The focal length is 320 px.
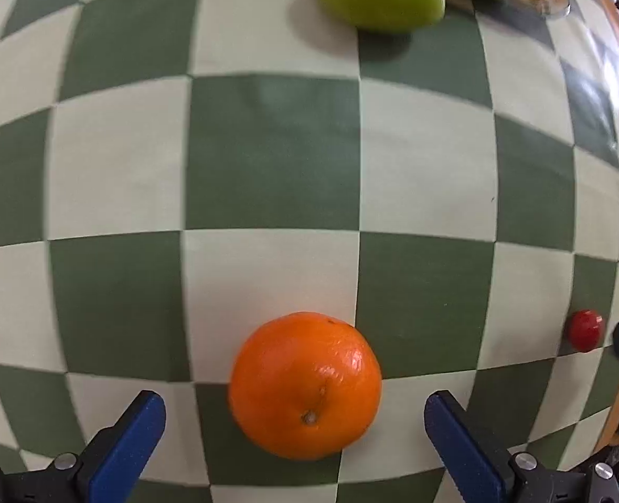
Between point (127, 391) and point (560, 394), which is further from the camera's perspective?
point (560, 394)

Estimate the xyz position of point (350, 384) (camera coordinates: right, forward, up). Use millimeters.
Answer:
(14, 101, -45)

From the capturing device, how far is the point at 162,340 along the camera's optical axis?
0.126 meters

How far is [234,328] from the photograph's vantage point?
0.427 feet

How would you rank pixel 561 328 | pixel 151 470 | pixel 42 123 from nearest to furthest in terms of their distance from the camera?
pixel 42 123 → pixel 151 470 → pixel 561 328

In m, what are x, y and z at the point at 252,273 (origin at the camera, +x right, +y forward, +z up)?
(-0.023, 0.129, -0.009)

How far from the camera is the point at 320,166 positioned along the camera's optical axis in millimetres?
130

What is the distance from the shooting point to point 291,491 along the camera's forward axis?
5.53 inches

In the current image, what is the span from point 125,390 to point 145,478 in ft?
0.195

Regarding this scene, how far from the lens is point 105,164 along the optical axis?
11.7 centimetres

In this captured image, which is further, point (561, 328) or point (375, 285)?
point (561, 328)

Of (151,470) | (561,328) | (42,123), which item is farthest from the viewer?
(561,328)

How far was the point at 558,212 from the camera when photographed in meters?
0.149

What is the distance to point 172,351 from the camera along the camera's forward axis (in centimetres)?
12.7

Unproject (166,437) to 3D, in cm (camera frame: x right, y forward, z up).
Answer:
(-7.1, 12.9, -9.0)

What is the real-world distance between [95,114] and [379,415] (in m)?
0.200

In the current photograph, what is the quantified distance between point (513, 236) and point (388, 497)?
169mm

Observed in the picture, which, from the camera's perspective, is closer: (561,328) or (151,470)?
(151,470)

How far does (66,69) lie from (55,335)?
13.6cm

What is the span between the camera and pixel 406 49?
13.0 cm

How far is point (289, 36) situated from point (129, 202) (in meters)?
0.101

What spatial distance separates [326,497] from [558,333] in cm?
17.8

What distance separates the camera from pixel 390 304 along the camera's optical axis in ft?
0.454
